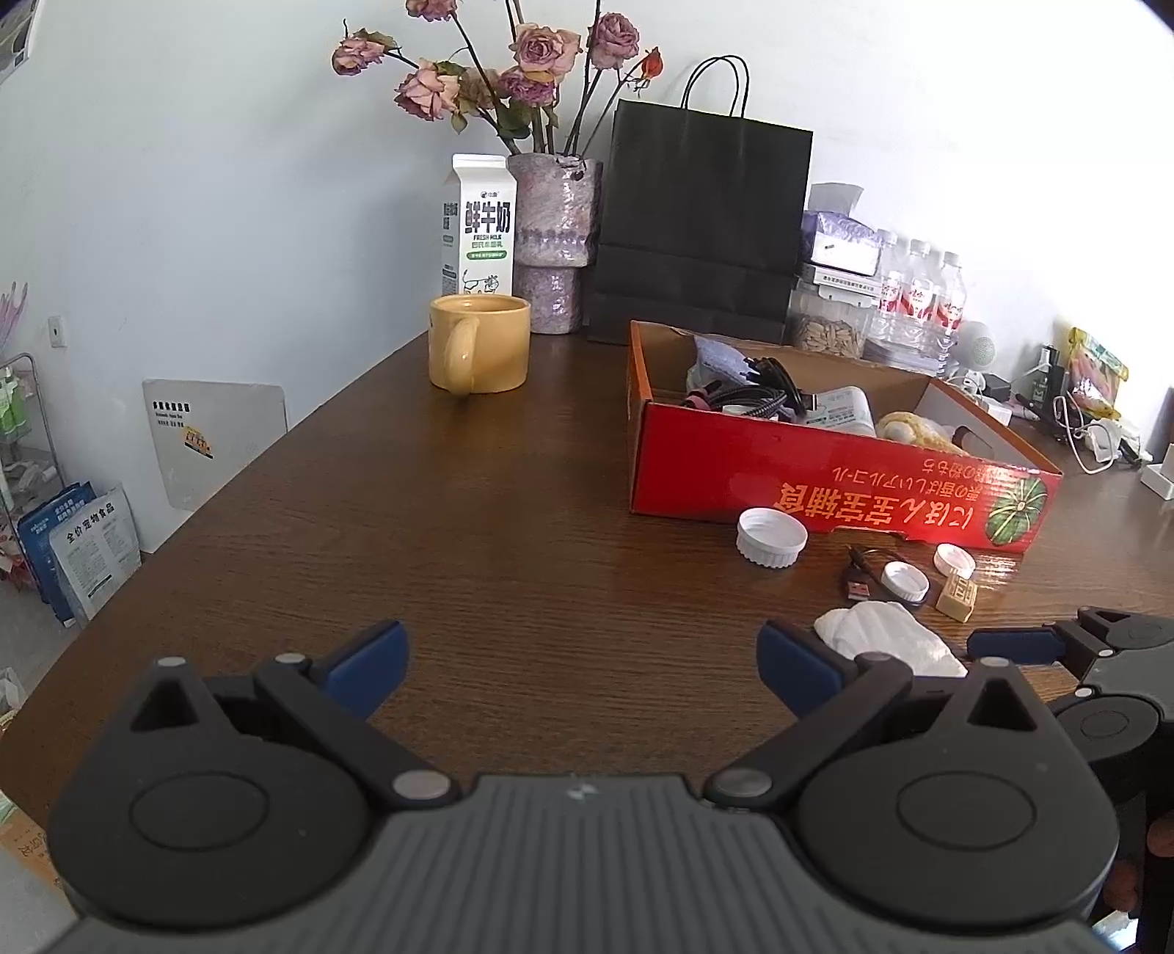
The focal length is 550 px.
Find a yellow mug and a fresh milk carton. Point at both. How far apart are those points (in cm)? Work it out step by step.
Yellow mug: pixel (478, 336), depth ≈ 45.4 cm
Fresh milk carton: pixel (478, 190), depth ≈ 56.3 cm
Offset in the image plane ≈ 21.9 cm
Depth offset = 56.3 - 45.4 = 10.9 cm
Distance = √(offset in the image plane² + depth offset²) = √(21.9² + 10.9²) = 24.5 cm
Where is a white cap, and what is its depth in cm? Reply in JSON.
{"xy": [772, 538], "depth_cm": 29.0}
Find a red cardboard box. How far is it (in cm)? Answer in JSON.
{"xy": [698, 465], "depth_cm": 30.5}
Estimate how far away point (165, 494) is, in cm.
104.1
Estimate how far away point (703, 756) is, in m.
0.183
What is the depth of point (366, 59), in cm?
47.7
